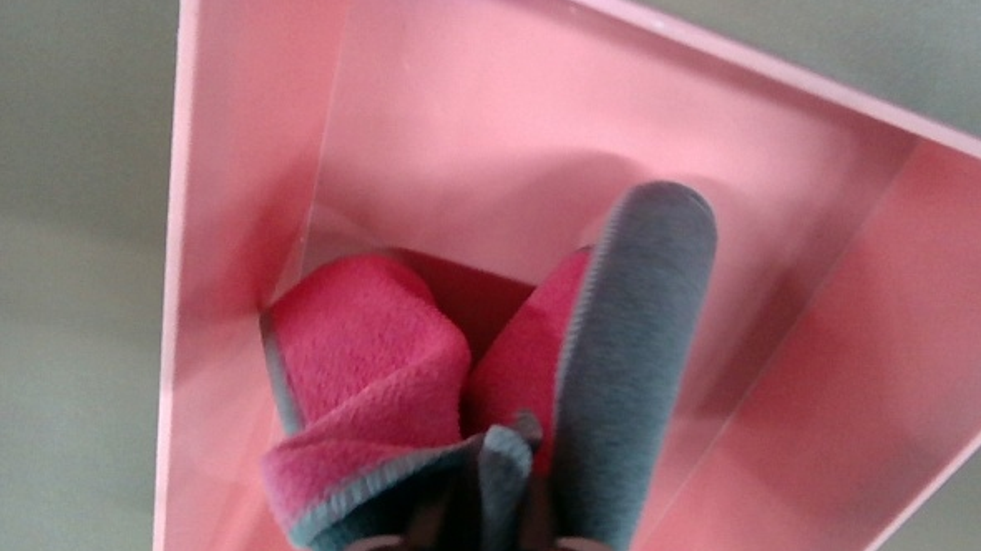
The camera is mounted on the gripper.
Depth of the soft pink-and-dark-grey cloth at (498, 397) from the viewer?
around 21.4 centimetres
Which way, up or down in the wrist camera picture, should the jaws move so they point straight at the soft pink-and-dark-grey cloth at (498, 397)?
up
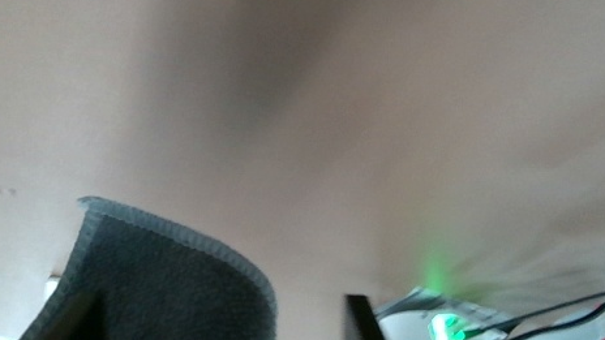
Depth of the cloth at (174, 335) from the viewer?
around 15.1 centimetres
